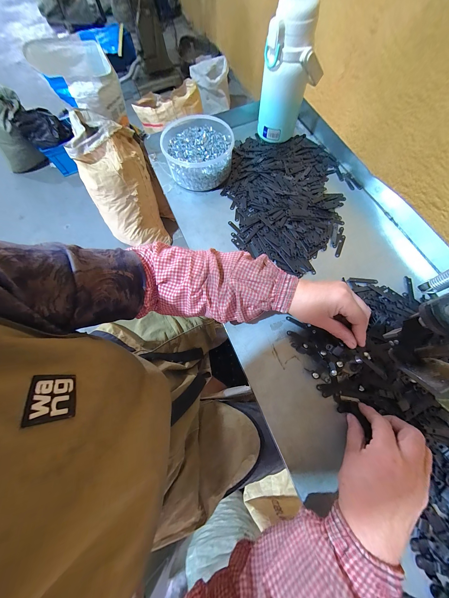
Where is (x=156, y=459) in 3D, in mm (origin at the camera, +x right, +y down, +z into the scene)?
(-78, 184, 228)

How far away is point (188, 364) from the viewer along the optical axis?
50.6cm

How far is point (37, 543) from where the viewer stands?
5.02 inches

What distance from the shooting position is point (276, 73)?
38.7cm

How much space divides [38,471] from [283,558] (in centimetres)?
25.7

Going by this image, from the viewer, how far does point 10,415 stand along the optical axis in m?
0.149

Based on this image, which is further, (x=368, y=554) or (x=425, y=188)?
(x=425, y=188)

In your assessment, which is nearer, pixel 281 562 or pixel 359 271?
pixel 281 562

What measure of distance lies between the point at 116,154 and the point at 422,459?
4.229 ft

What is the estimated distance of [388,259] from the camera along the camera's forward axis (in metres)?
0.379

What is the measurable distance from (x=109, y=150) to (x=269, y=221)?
0.937m

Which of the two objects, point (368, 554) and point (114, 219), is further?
point (114, 219)

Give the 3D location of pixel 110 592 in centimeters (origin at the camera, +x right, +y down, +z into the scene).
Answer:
(-8.6, 22.2, 15.0)

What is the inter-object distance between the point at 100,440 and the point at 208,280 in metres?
0.217

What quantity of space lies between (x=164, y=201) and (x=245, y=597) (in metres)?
1.630

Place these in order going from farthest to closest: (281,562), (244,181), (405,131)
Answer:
(405,131), (244,181), (281,562)

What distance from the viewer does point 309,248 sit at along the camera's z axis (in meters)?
0.378

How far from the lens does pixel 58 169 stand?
157.1 cm

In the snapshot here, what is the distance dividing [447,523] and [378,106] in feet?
4.830

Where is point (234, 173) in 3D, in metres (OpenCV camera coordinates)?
(0.024, -0.289, 0.457)

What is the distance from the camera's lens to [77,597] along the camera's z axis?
0.449 ft

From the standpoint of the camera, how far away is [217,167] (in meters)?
0.409

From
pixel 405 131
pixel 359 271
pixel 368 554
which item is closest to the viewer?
pixel 368 554
